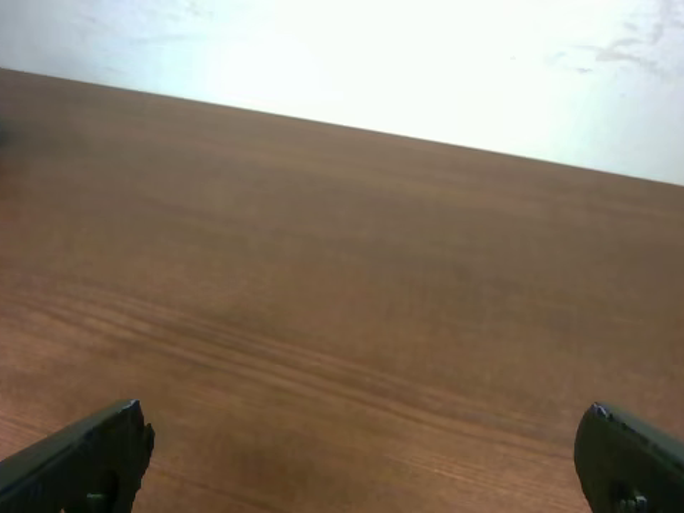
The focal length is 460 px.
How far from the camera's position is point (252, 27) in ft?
1.937

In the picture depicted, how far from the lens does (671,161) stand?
21.21 inches

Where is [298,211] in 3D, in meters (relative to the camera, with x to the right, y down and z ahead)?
(-0.042, -0.044, 0.458)

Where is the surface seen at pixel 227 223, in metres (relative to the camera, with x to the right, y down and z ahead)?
(-0.106, -0.031, 0.436)

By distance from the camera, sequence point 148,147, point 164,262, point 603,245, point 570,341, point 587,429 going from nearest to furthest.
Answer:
point 587,429 → point 570,341 → point 164,262 → point 603,245 → point 148,147

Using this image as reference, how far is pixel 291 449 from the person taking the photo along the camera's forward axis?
0.259 meters

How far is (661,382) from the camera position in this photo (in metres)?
0.307

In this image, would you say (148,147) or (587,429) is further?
(148,147)

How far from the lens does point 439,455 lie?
0.853 ft

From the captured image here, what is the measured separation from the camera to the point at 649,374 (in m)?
0.313

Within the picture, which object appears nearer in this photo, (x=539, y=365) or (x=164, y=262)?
(x=539, y=365)

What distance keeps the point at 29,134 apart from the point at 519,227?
57.2cm

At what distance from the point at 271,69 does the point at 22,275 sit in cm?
39.3

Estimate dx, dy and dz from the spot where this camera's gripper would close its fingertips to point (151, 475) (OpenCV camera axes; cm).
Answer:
(-10.3, 8.0, 15.1)

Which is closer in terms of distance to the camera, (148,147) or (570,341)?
(570,341)

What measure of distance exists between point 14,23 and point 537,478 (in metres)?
0.855

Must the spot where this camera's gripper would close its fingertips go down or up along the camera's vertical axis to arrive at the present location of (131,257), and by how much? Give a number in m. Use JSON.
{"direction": "up", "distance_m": 0.034}

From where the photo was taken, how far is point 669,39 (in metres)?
0.476

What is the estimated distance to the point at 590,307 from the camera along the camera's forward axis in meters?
0.366

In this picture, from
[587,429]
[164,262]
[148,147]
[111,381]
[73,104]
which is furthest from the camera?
[73,104]

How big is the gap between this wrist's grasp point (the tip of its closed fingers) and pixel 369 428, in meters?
0.189

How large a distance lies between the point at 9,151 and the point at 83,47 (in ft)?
0.771

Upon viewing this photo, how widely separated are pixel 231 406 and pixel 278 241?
0.171m

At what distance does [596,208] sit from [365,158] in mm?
265

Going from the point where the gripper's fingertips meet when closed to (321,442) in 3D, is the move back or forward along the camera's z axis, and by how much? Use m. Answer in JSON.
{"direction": "forward", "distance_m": 0.169}

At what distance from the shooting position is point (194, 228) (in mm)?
425

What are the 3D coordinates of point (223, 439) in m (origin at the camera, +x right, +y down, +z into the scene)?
(-0.067, 0.103, 0.263)
